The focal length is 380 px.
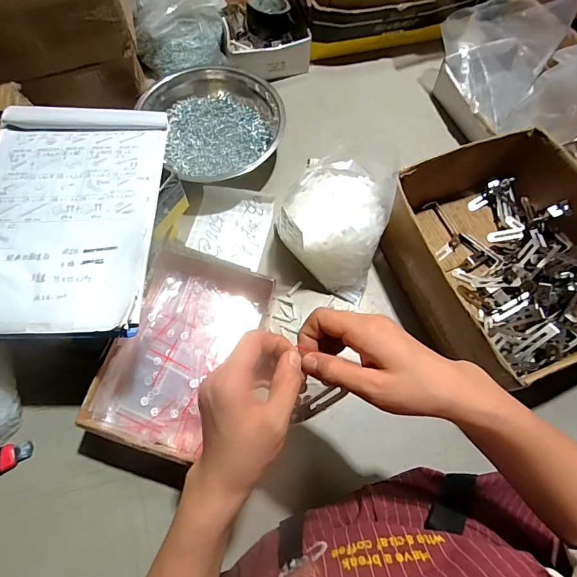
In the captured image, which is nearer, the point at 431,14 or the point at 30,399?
the point at 30,399

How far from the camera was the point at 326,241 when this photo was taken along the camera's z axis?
1.710 feet

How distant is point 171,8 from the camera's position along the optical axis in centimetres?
67.3

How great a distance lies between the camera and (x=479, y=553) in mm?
269

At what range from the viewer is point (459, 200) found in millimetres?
646

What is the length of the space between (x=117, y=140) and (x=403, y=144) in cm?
48.9

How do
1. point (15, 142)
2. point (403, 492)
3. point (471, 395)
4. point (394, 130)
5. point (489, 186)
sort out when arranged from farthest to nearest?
point (394, 130), point (489, 186), point (15, 142), point (403, 492), point (471, 395)

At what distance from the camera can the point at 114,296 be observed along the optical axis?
1.325 feet

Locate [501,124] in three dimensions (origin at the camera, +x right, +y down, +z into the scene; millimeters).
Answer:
(365, -282, 663)

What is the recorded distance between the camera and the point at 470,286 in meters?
0.58

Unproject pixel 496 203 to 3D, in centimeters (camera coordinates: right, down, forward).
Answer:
(34.4, -14.1, 63.9)

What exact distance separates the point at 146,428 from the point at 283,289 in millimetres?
270

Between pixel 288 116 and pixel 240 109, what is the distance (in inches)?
3.55

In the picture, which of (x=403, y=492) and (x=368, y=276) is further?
(x=368, y=276)

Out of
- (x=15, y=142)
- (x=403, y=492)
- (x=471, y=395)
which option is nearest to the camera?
(x=471, y=395)

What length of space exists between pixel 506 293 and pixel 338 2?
58.1cm

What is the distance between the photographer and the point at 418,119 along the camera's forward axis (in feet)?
2.40

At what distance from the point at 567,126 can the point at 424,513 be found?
2.022 feet

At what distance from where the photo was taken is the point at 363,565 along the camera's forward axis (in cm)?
28.1

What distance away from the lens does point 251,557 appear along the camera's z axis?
16.77 inches

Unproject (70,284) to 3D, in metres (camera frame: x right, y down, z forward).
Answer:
(-0.242, -0.004, 0.415)

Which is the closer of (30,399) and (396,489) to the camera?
(396,489)

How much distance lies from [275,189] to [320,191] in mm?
105
